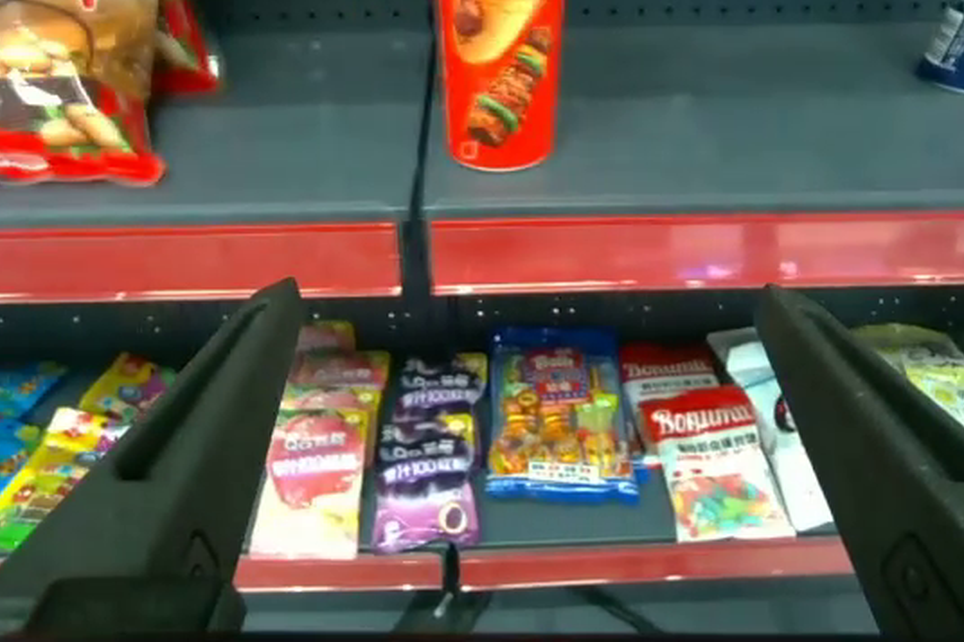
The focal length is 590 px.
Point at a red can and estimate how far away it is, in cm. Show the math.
Location: (500, 74)
Edges: (443, 82), (556, 82)
Apparent span = 556 - 443 = 113 px
Physical span ≈ 6.2 cm
Depth = focal length · physical span / apparent span = 590 · 6.2 / 113 = 32.4 cm
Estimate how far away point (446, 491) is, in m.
0.623
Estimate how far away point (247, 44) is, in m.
0.494
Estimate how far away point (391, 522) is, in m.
0.604
